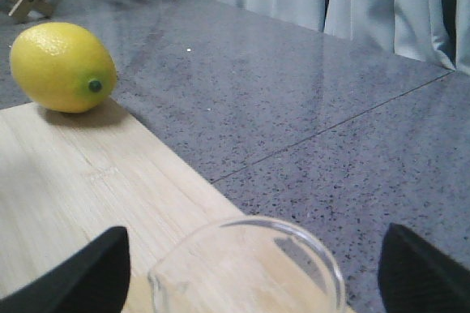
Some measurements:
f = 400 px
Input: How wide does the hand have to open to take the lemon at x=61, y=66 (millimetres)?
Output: ~71 mm
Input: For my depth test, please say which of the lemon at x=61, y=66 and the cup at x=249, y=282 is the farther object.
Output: the lemon
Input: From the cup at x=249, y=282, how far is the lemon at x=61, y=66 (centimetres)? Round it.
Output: ~19 cm
